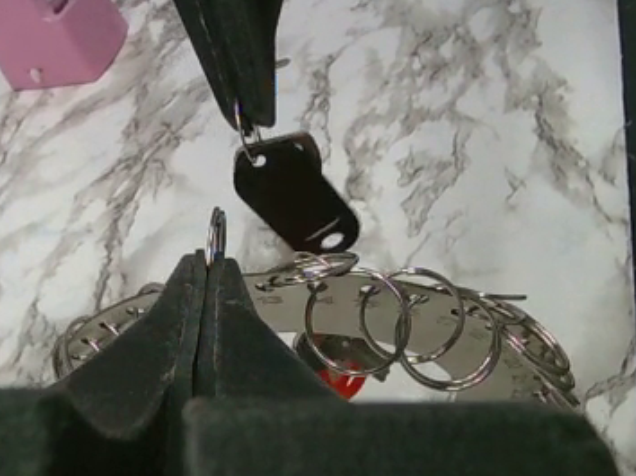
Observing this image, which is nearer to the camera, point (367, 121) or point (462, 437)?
point (462, 437)

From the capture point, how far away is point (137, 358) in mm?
90

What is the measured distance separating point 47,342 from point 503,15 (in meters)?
0.403

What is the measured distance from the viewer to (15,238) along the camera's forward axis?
504 mm

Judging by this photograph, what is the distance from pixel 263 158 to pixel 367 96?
13.40 inches

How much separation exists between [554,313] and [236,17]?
260 mm

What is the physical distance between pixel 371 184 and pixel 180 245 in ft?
0.427

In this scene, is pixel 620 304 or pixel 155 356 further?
pixel 620 304

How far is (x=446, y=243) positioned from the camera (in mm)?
414

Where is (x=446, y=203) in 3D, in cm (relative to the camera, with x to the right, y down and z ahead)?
(7.6, -2.1, 43.2)

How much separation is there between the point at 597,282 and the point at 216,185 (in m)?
0.248

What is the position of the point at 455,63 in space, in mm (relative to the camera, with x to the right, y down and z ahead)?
(98, -127, 515)

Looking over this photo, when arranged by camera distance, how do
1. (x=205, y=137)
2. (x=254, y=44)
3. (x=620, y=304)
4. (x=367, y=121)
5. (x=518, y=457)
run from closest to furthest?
(x=518, y=457)
(x=254, y=44)
(x=620, y=304)
(x=367, y=121)
(x=205, y=137)

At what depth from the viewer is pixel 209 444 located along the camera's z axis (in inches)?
1.33

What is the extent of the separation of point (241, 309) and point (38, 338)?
366 millimetres

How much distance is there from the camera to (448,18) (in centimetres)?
55.4

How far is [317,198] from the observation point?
0.197 meters

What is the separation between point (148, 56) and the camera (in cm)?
62.3

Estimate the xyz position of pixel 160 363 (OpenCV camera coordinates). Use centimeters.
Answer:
(-2.0, 1.6, 8.9)

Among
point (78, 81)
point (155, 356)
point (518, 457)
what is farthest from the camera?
point (78, 81)

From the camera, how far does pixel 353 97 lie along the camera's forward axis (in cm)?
51.8

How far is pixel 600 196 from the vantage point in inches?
16.15

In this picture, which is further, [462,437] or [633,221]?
[633,221]
